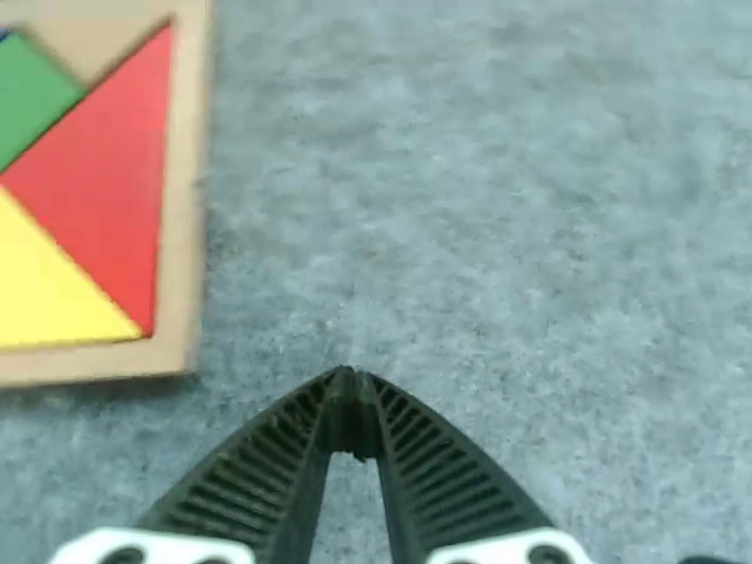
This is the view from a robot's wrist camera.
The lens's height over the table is fifteen centimetres.
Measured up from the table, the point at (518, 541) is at six centimetres.
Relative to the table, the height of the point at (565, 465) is zero centimetres.
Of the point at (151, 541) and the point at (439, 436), the point at (439, 436) is lower.
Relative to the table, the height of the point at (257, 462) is five centimetres.
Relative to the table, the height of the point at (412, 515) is five centimetres.
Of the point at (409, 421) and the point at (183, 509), the point at (409, 421) is lower.
